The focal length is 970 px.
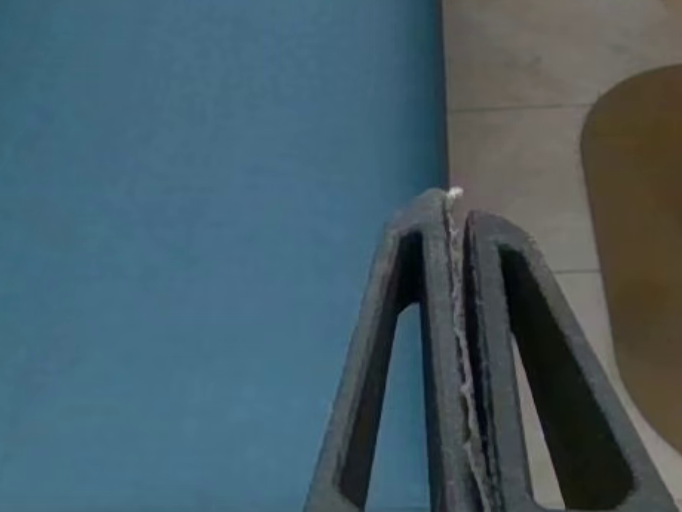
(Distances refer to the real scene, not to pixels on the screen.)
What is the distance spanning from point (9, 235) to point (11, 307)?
0.248 ft

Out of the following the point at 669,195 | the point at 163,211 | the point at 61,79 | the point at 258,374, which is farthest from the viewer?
the point at 669,195

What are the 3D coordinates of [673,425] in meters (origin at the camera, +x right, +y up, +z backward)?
(0.386, -0.195, -1.107)

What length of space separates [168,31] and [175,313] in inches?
13.40

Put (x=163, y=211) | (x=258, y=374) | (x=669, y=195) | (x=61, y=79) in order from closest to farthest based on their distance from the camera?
(x=258, y=374) → (x=163, y=211) → (x=61, y=79) → (x=669, y=195)

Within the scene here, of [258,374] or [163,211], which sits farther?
[163,211]

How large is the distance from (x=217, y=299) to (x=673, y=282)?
754mm

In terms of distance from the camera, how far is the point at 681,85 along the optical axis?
4.853 ft

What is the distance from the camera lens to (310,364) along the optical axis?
2.112 ft

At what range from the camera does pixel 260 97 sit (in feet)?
2.725

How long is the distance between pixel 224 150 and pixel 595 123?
0.816 meters

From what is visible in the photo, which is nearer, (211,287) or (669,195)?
(211,287)

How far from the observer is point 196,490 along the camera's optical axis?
0.590 meters

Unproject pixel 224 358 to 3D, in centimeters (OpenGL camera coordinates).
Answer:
(-7.8, -6.8, -65.3)

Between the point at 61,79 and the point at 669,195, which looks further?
the point at 669,195

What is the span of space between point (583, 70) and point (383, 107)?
2.712 ft

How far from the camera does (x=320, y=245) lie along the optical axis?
2.338ft

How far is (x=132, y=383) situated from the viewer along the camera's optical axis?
64.6 cm

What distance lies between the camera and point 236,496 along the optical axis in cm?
58.6

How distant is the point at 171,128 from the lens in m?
0.817

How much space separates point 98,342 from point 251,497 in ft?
0.549

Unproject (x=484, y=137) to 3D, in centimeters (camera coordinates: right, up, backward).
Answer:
(21.6, 17.9, -145.4)

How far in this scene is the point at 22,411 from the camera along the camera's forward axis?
639 mm
